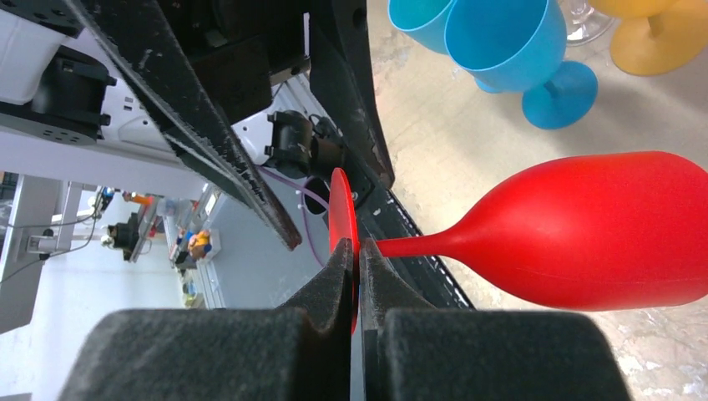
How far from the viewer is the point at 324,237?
621 mm

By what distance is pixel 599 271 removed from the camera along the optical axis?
150mm

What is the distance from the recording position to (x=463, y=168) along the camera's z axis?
0.46m

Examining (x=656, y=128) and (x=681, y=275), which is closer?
(x=681, y=275)

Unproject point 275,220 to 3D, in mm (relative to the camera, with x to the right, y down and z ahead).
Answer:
(-37, 6, 160)

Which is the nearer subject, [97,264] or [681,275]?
[681,275]

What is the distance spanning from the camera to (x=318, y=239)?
2.075 feet

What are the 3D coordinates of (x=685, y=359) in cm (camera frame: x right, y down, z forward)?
(26.2, 12.4, 29.0)

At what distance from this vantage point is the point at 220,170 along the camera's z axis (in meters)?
0.16

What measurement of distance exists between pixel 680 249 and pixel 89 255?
336.0cm

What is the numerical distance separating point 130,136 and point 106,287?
278.7 cm

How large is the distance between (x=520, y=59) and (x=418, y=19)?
0.15 m

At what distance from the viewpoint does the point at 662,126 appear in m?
0.32

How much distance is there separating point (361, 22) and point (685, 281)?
18.0cm

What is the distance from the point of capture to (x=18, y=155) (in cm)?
76.3

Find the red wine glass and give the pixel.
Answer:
[601,234]

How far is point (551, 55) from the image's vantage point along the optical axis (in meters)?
0.27

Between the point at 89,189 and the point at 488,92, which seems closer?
the point at 488,92
